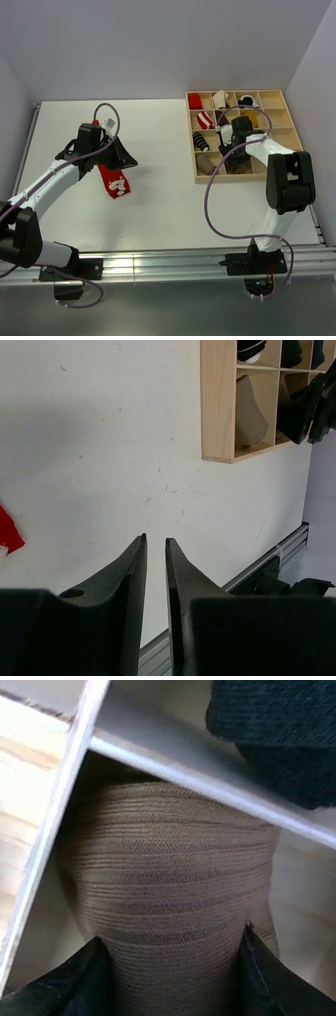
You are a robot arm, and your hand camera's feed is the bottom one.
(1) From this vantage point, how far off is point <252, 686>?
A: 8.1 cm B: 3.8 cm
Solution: A
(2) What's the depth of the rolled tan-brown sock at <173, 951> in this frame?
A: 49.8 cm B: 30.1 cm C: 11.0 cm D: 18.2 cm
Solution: C
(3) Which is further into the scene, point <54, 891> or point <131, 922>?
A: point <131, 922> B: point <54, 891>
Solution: B
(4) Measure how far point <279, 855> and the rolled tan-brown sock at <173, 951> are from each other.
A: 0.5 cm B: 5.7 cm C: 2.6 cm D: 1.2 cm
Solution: B
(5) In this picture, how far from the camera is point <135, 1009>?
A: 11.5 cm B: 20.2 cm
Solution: A
